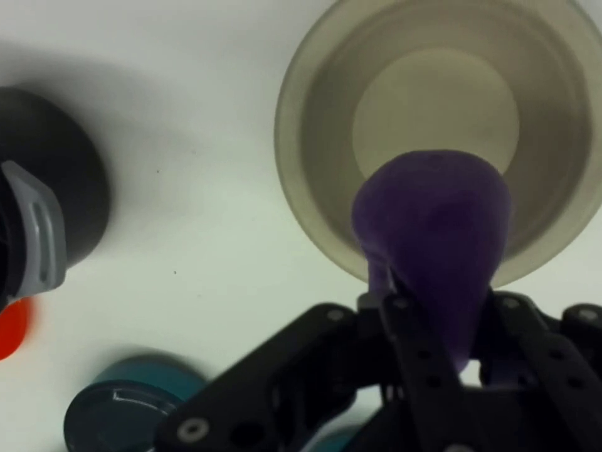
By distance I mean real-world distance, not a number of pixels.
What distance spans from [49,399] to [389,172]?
0.336 m

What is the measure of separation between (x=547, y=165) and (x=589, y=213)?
0.031m

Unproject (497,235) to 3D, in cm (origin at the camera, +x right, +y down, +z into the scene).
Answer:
(6.0, 0.3, 13.6)

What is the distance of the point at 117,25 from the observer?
253mm

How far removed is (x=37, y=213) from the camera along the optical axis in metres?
0.208

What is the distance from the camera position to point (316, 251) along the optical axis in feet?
0.915

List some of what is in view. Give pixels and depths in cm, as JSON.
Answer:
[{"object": "plate", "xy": [437, 94], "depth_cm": 23.3}]

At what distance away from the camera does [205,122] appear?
0.862 feet

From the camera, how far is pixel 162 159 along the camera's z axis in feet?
0.905

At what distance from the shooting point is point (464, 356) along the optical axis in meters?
0.129

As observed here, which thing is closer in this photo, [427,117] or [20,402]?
[427,117]

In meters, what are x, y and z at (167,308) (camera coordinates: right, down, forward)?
(-0.088, 0.055, 0.314)

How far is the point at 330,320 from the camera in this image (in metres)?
0.116

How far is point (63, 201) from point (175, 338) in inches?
4.87

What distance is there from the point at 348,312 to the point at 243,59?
0.172 m

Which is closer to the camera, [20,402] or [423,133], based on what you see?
[423,133]

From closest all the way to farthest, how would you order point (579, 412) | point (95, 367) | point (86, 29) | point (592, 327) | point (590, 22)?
point (579, 412), point (592, 327), point (590, 22), point (86, 29), point (95, 367)

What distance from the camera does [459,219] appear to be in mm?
135
